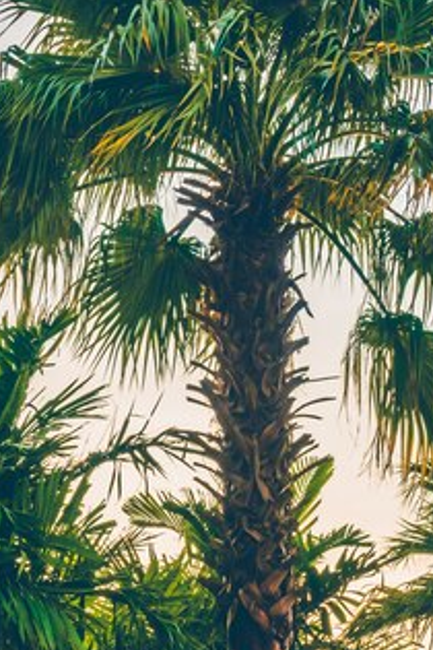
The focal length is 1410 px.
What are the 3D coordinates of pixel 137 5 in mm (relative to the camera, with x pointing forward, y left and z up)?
(7635, 433, 1743)

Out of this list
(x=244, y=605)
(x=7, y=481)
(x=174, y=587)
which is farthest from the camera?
(x=174, y=587)

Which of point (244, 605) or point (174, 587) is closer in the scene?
point (244, 605)

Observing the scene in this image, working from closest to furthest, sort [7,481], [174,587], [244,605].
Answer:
[244,605] → [7,481] → [174,587]

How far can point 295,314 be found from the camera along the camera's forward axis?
7.79 meters

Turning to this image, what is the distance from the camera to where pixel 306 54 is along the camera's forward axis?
7.71 meters

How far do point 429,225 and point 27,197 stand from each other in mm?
2470

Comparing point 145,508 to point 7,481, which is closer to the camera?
point 7,481

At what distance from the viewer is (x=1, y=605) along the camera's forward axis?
797cm

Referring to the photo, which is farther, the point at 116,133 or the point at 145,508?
the point at 145,508

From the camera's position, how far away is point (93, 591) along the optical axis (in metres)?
8.41

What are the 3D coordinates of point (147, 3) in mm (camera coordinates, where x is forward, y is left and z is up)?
(7367, 363, 1692)

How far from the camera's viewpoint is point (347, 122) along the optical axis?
316 inches

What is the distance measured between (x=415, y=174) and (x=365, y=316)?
5.77ft

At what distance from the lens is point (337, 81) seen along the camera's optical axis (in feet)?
24.0

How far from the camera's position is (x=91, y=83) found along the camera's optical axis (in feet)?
24.5

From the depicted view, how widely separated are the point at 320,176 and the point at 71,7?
6.05 feet

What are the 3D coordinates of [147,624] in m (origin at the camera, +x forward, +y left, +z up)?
(10.06, 0.49, -2.13)

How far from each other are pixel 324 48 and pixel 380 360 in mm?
2219

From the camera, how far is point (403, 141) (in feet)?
25.0

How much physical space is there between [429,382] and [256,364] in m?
1.88

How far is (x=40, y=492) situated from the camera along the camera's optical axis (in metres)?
8.71

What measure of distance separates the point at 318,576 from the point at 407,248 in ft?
10.6
